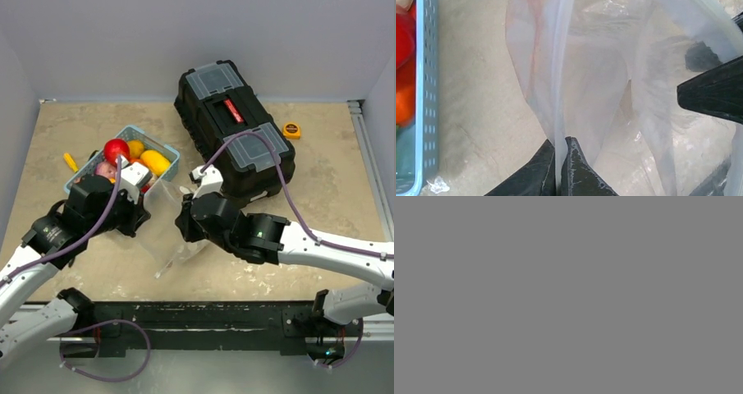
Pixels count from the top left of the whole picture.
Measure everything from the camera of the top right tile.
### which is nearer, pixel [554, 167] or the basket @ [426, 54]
Closer: pixel [554, 167]

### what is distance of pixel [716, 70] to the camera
Approximately 0.134 m.

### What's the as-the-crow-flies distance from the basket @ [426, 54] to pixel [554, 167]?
Close to 0.227 m.

